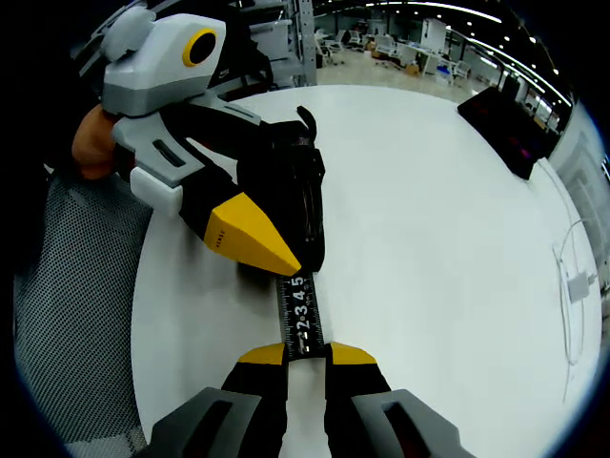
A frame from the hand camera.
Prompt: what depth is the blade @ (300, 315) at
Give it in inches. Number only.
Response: 4.2

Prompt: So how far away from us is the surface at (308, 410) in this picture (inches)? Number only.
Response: 4.0

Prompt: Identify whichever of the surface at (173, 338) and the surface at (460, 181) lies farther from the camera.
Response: surface at (460, 181)

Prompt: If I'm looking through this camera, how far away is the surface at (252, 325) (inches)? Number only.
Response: 5.1

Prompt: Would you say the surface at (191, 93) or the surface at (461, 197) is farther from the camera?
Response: surface at (461, 197)

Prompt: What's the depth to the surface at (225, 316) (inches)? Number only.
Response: 5.3

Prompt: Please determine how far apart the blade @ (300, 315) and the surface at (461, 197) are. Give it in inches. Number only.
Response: 7.8

